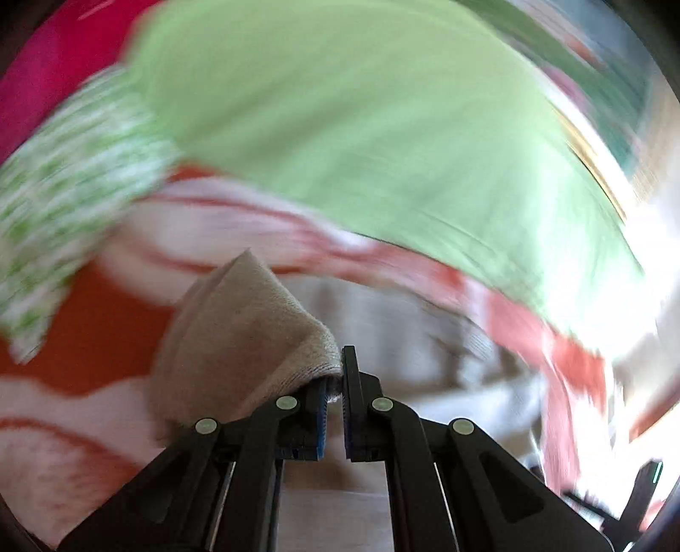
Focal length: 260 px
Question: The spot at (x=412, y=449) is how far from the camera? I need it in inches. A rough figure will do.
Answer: 2 in

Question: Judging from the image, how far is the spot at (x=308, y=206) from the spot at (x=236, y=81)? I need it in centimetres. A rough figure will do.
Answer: 26 cm

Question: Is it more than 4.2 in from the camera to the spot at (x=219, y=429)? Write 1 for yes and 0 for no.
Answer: 0

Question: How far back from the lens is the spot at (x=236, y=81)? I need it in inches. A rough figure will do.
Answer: 12 in

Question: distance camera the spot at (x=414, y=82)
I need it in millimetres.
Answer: 305 mm

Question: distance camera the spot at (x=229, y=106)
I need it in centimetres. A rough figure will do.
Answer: 34 cm

